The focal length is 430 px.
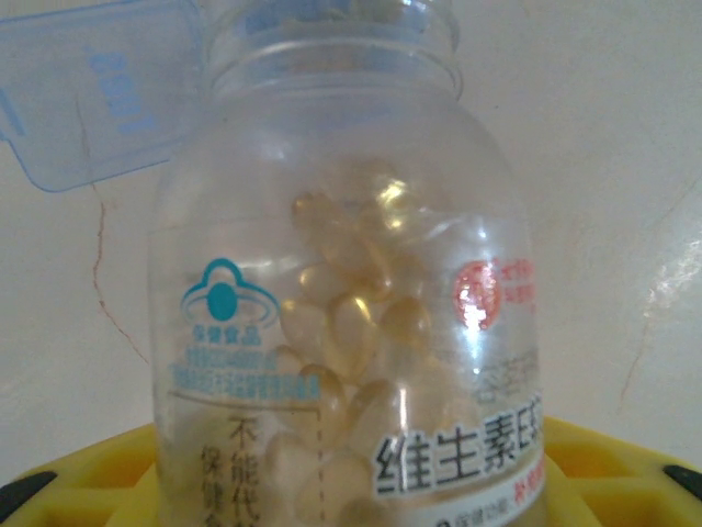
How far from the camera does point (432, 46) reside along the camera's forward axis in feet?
0.288

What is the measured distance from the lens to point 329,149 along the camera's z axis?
0.215 feet

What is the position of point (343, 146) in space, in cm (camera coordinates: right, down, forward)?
(-0.1, -1.8, 6.6)

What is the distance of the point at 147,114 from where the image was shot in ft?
0.378

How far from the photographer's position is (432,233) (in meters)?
0.060

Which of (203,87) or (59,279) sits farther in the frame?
(59,279)

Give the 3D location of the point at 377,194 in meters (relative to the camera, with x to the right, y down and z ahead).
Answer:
(0.004, -0.010, 0.062)

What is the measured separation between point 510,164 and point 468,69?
23 millimetres

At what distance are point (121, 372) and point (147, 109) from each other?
101mm

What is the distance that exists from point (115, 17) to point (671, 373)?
169 millimetres

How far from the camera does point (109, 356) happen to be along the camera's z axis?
0.160 m

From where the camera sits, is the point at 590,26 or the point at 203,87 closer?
the point at 590,26

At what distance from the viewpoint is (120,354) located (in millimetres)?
158

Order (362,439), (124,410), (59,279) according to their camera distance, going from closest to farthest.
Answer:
(362,439) → (59,279) → (124,410)

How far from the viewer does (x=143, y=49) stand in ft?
0.354

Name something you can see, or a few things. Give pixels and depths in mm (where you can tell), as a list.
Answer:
- clear vial [339,275]
- tan pills [351,329]: 57 mm

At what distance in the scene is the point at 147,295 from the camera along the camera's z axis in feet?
0.462

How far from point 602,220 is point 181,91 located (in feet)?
0.356
